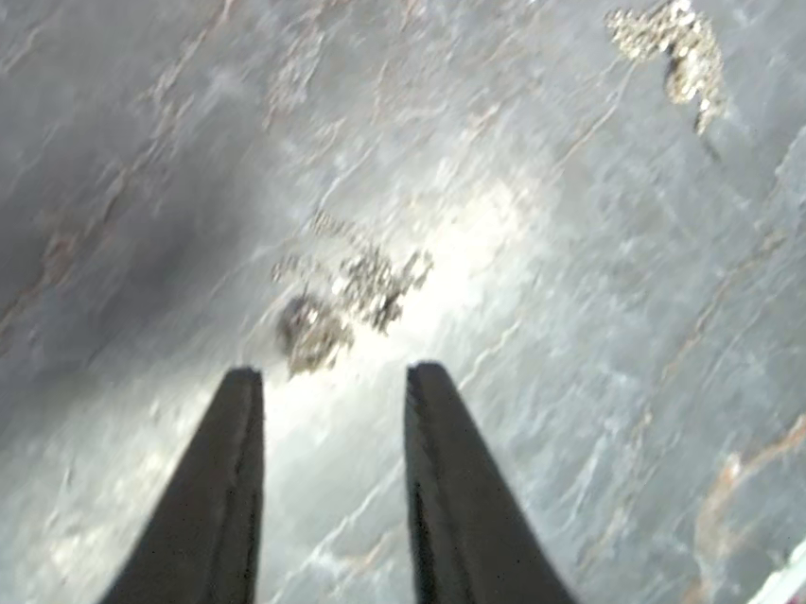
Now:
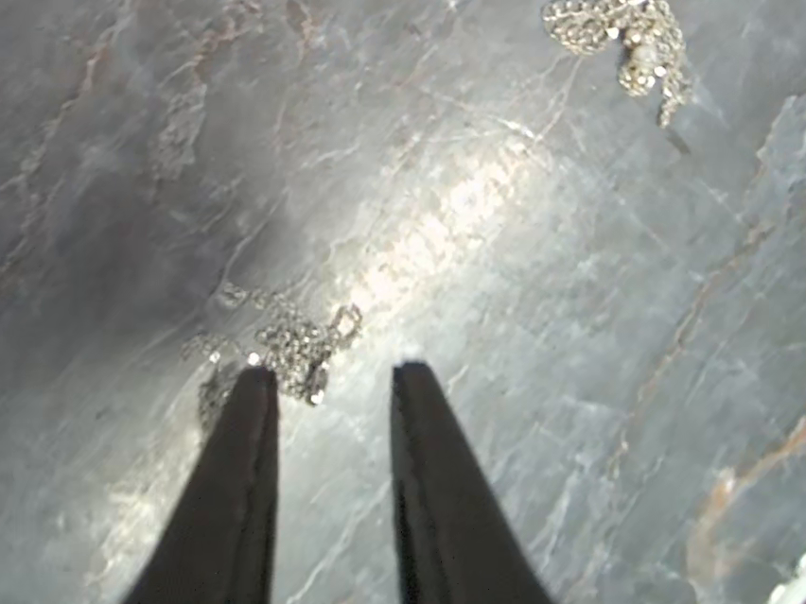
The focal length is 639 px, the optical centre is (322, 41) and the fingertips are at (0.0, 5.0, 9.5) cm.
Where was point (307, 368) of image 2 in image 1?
[384, 301]
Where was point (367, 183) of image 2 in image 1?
[449, 143]
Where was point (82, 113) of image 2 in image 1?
[216, 42]
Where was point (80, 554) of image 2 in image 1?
[166, 447]
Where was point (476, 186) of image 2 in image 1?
[540, 161]
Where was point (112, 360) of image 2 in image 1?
[215, 268]
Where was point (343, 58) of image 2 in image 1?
[439, 30]
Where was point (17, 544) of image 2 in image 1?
[111, 428]
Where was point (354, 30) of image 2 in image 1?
[450, 7]
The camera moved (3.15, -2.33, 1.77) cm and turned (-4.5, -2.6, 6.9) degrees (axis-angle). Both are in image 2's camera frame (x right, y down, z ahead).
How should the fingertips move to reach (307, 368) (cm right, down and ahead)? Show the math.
Same point in image 1: (384, 301)
Lens distortion: small
Corrected for the turn = (384, 301) rotated by (4.5, 2.6, -6.9) degrees = (438, 235)
Shift in y = 235 - 368 = -133 px
Pixels from centre = 235 - 41 = 194 px
Depth = (focal length · move down - pixels from centre · move ahead) / shift = (639 · (-2.33) - 194 · 1.77) / (-133) = (-1488.87 - 343.38) / (-133) = -1832.25 / (-133) = 13.8 cm
Right of the camera ≈ -0.3 cm
Down from the camera ≈ 6.6 cm
From the fingertips = (right, down, depth) - fingertips = (-0.3, 6.6, 13.8) - (0.0, 5.0, 9.5) = (-0.3, 1.6, 4.3) cm
Between the fingers? no
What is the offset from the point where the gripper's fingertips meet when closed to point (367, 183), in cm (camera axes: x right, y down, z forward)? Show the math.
Same point in image 1: (449, 143)
Lens distortion: small
Corrected for the turn = (449, 143) rotated by (4.5, 2.6, -6.9) degrees = (487, 75)
Shift in x = 487 - 367 = 120 px
Pixels from centre = 487 - 322 = 165 px
Depth = (focal length · move right - pixels from centre · move ahead) / shift = (639 · 3.15 - 165 · 1.77) / 120 = (2012.85 - 292.05) / 120 = 1720.8 / 120 = 14.3 cm
Right of the camera ≈ 1.0 cm
Down from the camera ≈ 3.0 cm
From the fingertips = (right, down, depth) - fingertips = (1.0, 3.0, 14.3) - (0.0, 5.0, 9.5) = (1.0, -2.0, 4.8) cm
Between the fingers? no
